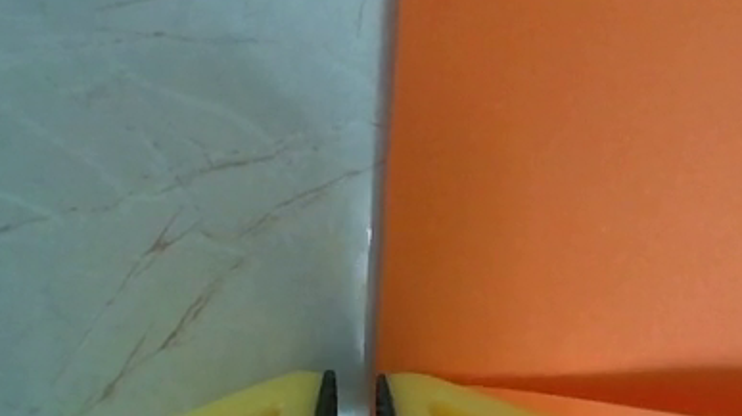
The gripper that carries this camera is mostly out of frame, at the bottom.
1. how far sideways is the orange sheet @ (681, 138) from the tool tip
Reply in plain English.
I need to move sideways to line up with the orange sheet @ (681, 138), and the move is 1.5 inches right.
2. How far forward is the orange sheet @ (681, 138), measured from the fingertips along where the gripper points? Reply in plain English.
Along the tool axis, the orange sheet @ (681, 138) sits beyond the tool tip by 0.5 inches.
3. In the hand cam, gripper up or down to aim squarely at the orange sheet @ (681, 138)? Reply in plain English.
To point straight at the orange sheet @ (681, 138), the robot's hand shifts in its camera picture up.
